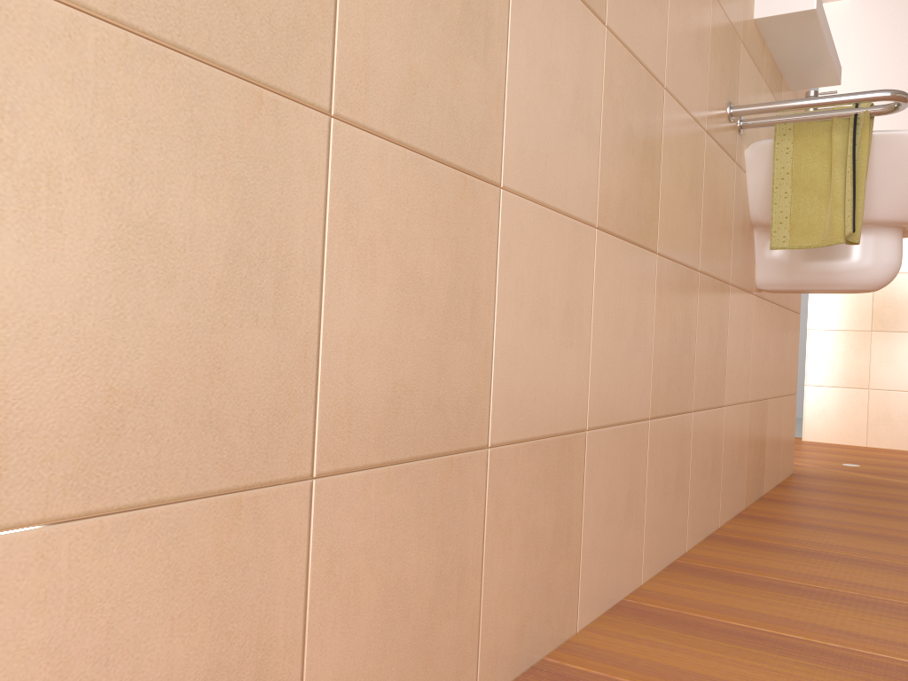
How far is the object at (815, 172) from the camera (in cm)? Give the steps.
Edge pixels: (821, 121), (821, 247)
True size ~ 26.6 cm
Size in pixels = 247 - 121 = 126 px
Focal length ~ 790 px
Depth = focal length * true size / size in pixels = 790 * 26.6 / 126 = 166.8 cm
